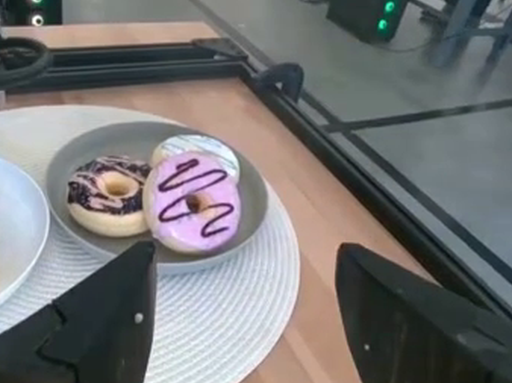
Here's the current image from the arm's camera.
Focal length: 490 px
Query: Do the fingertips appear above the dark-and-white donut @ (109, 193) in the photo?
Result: no
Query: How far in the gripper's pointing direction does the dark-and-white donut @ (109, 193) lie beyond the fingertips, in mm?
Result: approximately 283 millimetres
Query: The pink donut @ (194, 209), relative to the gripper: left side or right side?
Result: left
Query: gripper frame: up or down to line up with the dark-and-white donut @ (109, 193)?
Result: down
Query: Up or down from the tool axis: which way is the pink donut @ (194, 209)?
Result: down
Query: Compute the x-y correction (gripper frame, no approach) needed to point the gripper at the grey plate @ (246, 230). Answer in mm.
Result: right: 27 millimetres, down: 120 millimetres
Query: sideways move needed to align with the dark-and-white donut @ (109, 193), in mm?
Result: left: 85 millimetres
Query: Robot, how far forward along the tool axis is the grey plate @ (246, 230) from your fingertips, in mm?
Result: approximately 279 millimetres
